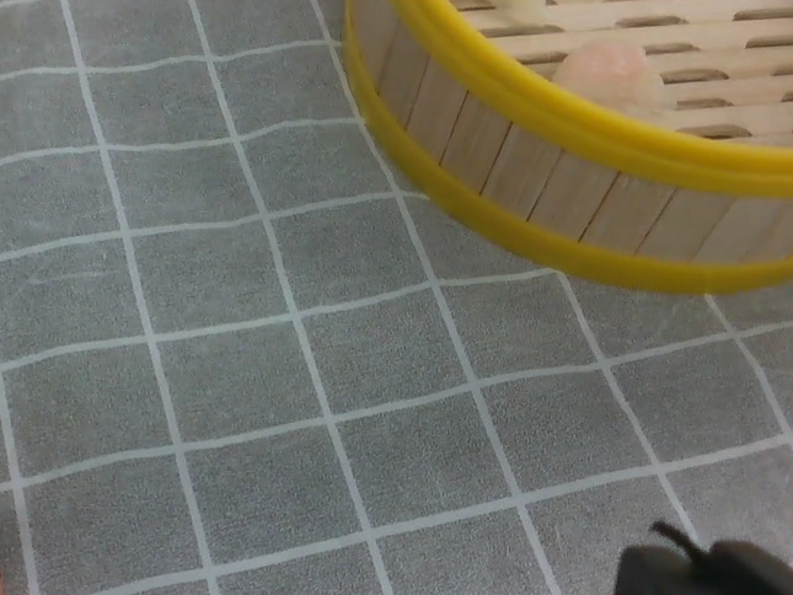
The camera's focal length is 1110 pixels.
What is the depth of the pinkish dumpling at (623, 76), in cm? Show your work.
Physical span ≈ 3.5 cm
Edge pixels: (569, 55), (664, 93)
Span in the image = √((664 − 569)² + (93 − 55)²) = 102 px
Distance = focal length × physical span / span in the image = 1110 × 3.5 / 102 = 38.1 cm
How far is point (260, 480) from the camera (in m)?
0.330
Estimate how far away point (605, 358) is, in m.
0.371
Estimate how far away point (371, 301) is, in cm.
36.9
